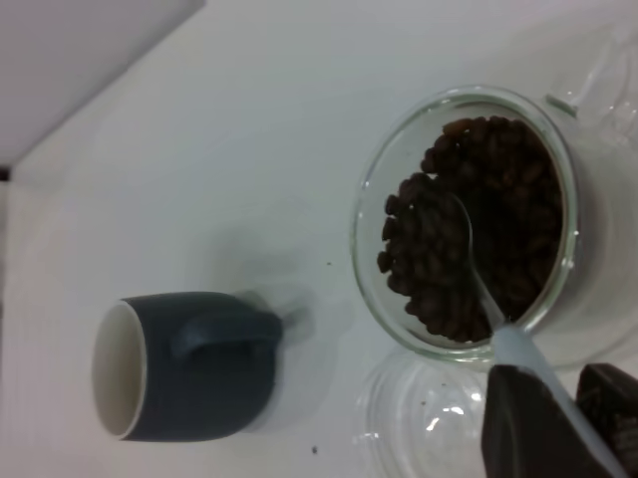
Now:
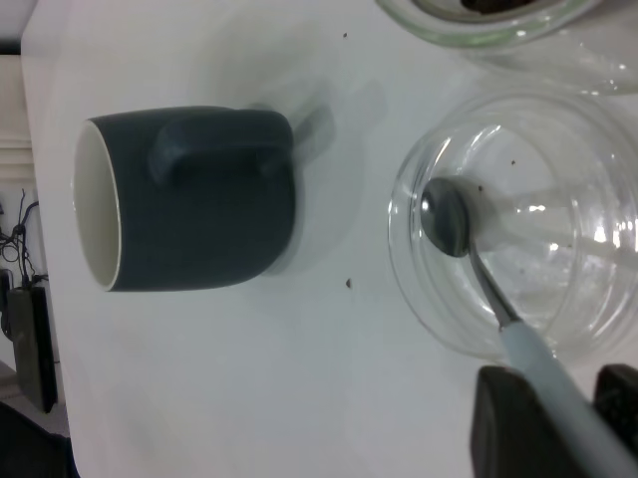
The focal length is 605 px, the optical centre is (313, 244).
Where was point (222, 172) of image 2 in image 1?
[225, 352]
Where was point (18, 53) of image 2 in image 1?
[6, 179]
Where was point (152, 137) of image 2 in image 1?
[176, 322]
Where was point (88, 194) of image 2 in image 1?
[106, 354]
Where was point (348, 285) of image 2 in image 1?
[314, 451]
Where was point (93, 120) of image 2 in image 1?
[127, 302]
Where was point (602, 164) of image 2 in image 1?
hidden
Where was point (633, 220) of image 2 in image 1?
hidden
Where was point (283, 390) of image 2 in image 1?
out of view
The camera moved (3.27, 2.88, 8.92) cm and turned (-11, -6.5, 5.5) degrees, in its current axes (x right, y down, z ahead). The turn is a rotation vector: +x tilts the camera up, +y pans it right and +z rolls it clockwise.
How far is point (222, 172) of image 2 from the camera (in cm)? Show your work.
Match in image 1: (225, 352)
Lens distortion: small
Corrected for the turn = (225, 352) rotated by (11, 6.5, -5.5) degrees = (300, 239)
Parallax in x = 300 − 222 = 78 px
Pixels from centre = 300 − 313 = -13 px
Depth = (focal length × move right − pixels from centre × move ahead) ÷ parallax = (605 × 3.27 − (-13) × 8.92) ÷ 78 = (1978.35 − (-115.96)) ÷ 78 = 2094.31 ÷ 78 = 26.9 cm
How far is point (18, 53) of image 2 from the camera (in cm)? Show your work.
Match in image 1: (6, 179)
Lens distortion: small
Corrected for the turn = (6, 179) rotated by (11, 6.5, -5.5) degrees = (69, 91)
Parallax in x = 69 − 18 = 51 px
Pixels from centre = 69 − 313 = -244 px
Depth = (focal length × move right − pixels from centre × move ahead) ÷ parallax = (605 × 3.27 − (-244) × 8.92) ÷ 51 = (1978.35 − (-2176.48)) ÷ 51 = 4154.83 ÷ 51 = 81.5 cm
